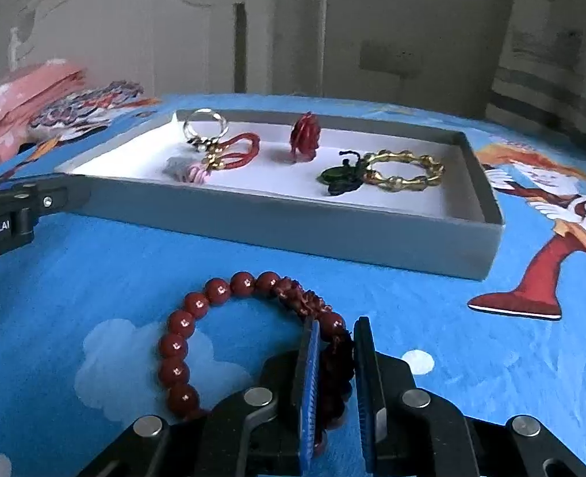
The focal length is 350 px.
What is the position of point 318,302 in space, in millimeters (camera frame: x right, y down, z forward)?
(10, 25, 139)

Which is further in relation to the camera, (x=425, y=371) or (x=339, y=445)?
(x=425, y=371)

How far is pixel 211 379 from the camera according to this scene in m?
0.121

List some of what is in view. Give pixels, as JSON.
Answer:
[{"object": "red bead bracelet", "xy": [241, 341]}]

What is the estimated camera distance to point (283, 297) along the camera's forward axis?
14.6 cm

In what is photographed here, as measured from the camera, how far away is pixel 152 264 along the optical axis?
180 mm

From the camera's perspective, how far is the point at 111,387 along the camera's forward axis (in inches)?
4.52

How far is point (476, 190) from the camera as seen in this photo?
0.687 ft

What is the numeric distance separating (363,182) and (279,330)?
147mm

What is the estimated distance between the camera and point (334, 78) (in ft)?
3.127

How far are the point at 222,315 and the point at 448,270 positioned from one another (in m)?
0.109

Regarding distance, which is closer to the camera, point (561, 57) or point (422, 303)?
point (422, 303)

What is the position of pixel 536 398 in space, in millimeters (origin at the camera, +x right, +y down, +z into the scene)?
(90, 61, 101)

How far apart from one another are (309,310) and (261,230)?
2.38 inches

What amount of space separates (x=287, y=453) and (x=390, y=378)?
33mm

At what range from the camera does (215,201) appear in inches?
7.15

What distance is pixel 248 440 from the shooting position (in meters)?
0.064
